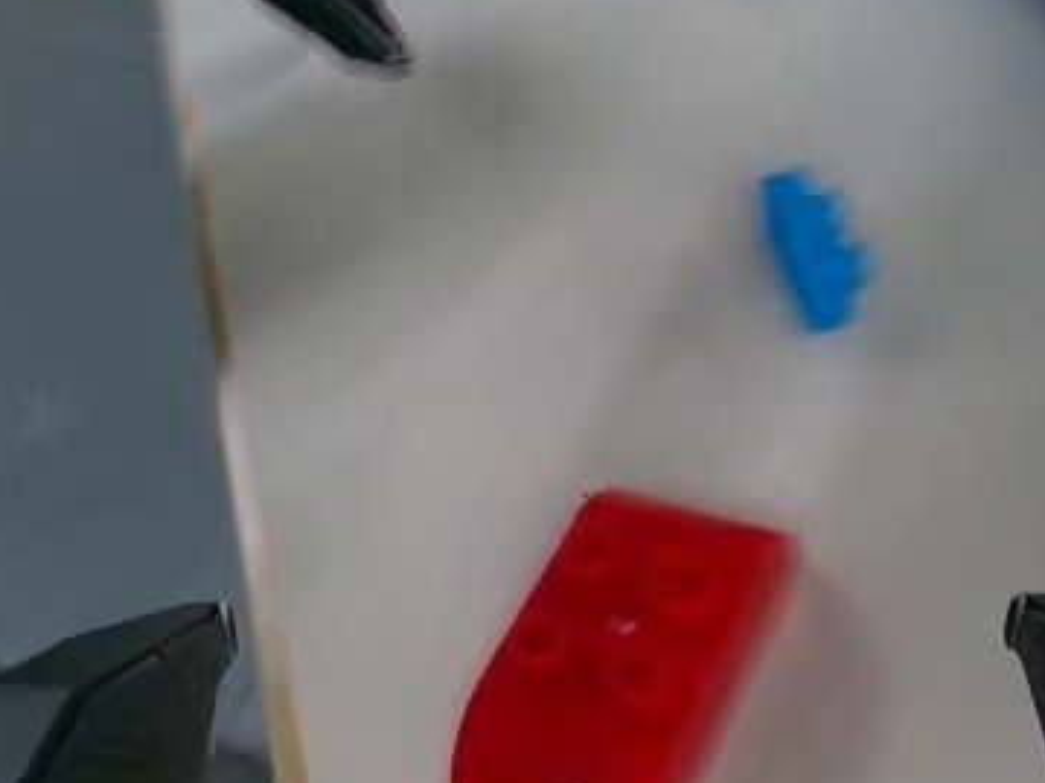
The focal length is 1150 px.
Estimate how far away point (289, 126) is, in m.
0.31
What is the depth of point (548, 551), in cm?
21.0
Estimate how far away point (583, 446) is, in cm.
22.3
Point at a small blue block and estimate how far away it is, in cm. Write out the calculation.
Pixel: (825, 266)
Edge pixels: (784, 172), (850, 321)
Size in pixels = sqrt((850 - 784)^2 + (321 - 172)^2) = 163 px
Actual size ≈ 3.1 cm
Distance = focal length * actual size / size in pixels = 1150 * 3.1 / 163 = 21.9 cm
